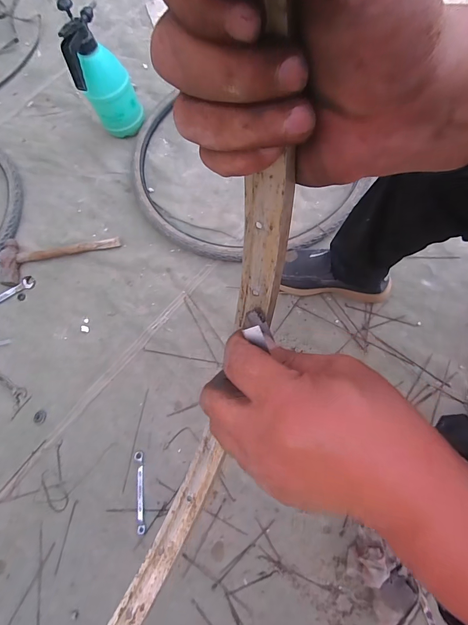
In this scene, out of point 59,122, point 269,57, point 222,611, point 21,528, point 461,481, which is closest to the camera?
point 269,57

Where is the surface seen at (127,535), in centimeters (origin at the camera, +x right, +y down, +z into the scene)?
(-19.4, 40.6, 61.8)

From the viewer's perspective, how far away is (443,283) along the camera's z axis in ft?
2.250

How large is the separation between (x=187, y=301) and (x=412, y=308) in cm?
49.0

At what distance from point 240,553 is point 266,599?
7.6 cm

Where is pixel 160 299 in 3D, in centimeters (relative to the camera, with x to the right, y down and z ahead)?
(-17.3, -3.3, 76.4)

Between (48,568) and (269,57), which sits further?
(48,568)

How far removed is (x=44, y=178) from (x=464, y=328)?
1.118m

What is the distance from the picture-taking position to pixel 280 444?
0.518ft

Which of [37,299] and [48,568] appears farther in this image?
[37,299]

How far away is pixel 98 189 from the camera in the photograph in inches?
34.74

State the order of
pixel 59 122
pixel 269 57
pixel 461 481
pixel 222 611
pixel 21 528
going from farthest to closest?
pixel 59 122
pixel 21 528
pixel 222 611
pixel 461 481
pixel 269 57

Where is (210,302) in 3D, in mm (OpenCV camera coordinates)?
(-53, -25, 747)

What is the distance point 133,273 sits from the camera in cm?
78.8

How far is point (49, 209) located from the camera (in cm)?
87.3

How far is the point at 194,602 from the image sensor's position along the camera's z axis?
1.901ft

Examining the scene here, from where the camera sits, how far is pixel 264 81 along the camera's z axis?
0.108 metres

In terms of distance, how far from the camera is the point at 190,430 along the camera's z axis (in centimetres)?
67.2

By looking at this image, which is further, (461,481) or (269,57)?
(461,481)

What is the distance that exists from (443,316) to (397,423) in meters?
0.625

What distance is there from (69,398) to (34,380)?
0.315 feet

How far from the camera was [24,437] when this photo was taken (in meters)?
0.691

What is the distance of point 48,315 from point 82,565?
506 mm
